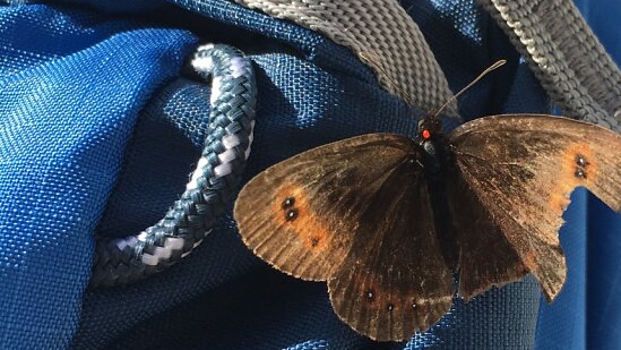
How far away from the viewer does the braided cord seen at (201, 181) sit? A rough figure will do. Approx. 5 in
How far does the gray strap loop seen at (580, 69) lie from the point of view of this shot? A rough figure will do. Approx. 6 in
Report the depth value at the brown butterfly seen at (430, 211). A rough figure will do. Approx. 5 in
